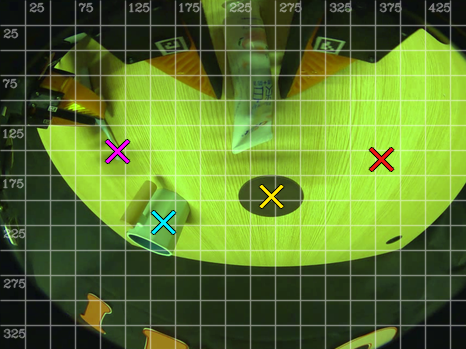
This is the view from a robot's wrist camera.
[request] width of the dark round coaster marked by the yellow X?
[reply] About 8.6 cm
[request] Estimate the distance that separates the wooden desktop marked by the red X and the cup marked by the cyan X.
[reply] About 29.1 cm
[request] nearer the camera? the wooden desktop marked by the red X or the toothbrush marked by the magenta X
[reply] The wooden desktop
